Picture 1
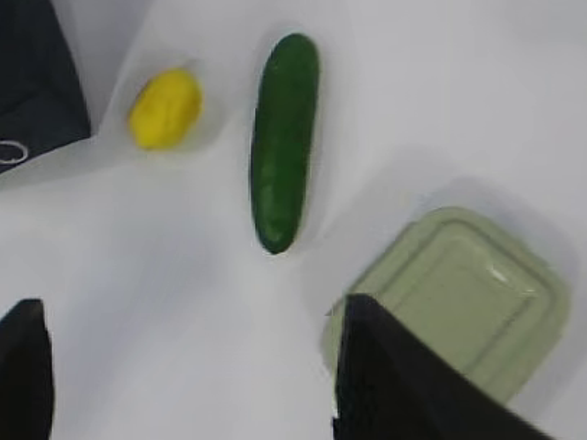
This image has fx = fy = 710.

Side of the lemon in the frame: left.
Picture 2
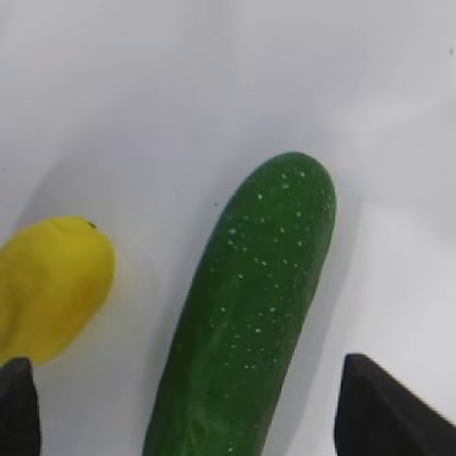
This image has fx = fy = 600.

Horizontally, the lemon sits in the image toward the left.
